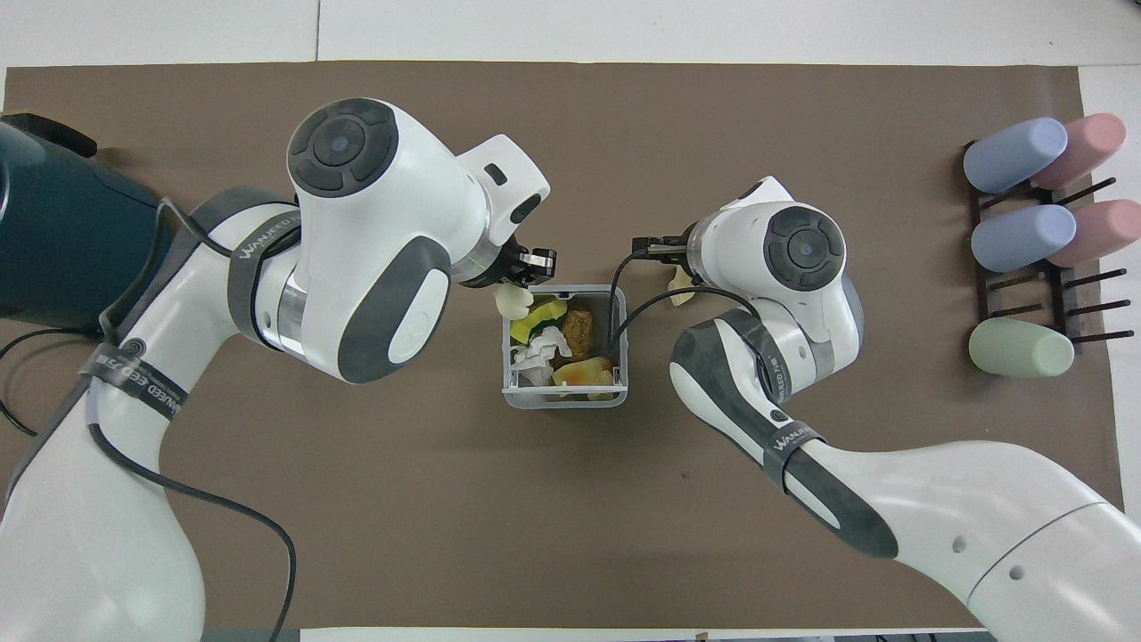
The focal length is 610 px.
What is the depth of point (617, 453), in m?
0.84
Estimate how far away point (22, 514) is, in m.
0.32
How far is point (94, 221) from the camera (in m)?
0.72
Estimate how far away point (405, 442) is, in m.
0.84
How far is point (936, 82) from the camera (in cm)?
88.9
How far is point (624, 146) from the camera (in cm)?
88.4
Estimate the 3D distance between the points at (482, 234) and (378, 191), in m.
0.12
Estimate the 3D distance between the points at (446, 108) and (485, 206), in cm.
49.2
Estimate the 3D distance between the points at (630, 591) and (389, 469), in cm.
36.5
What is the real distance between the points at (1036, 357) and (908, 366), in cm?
14.5
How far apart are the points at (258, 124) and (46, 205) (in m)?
0.30
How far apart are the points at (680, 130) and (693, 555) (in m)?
0.59
